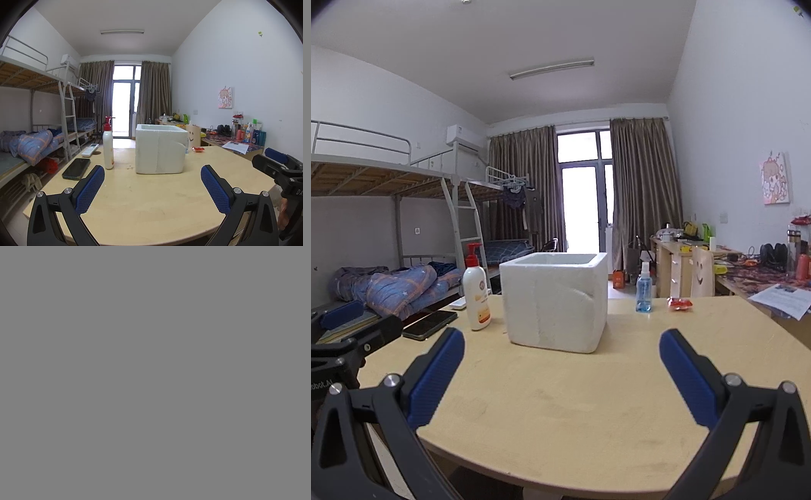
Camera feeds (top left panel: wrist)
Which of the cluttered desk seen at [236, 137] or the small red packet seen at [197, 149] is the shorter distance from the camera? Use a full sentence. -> Of the cluttered desk seen at [236, 137] and the small red packet seen at [197, 149], the camera is closer to the small red packet.
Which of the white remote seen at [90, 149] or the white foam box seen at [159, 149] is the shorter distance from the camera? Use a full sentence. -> Of the white remote seen at [90, 149] and the white foam box seen at [159, 149], the camera is closer to the white foam box.
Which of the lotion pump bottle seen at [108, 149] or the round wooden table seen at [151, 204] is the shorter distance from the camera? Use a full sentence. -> Of the lotion pump bottle seen at [108, 149] and the round wooden table seen at [151, 204], the camera is closer to the round wooden table.
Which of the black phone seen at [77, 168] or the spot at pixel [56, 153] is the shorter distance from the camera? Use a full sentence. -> Of the black phone seen at [77, 168] and the spot at pixel [56, 153], the camera is closer to the black phone seen at [77, 168].
